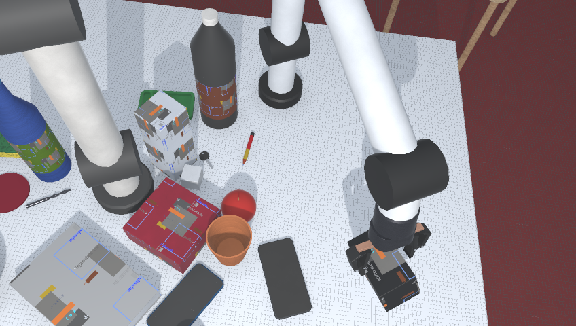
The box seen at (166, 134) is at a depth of 881 mm.
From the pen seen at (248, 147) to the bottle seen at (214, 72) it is 210 mm.
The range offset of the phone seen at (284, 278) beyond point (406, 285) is 133 mm.
